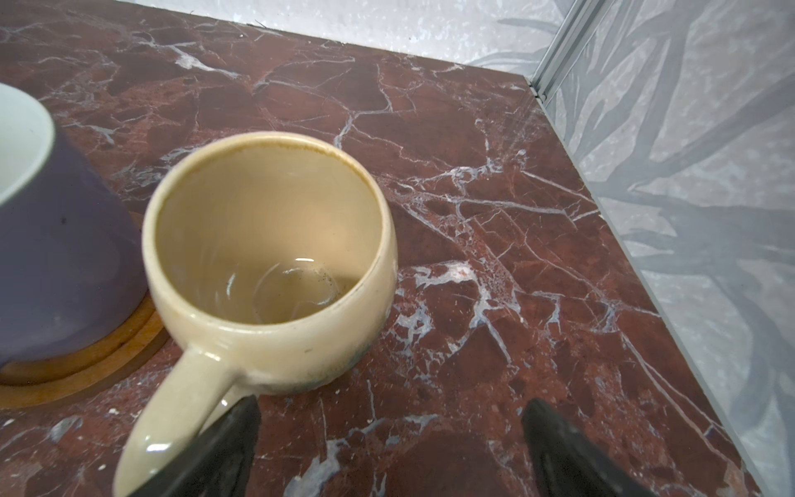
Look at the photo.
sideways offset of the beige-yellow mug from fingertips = 5.6 centimetres left
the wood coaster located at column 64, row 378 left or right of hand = left
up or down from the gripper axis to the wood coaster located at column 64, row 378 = down
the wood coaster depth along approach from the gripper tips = 3.6 centimetres
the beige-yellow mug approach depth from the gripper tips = 7.1 centimetres
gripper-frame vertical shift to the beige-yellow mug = 4.8 centimetres up
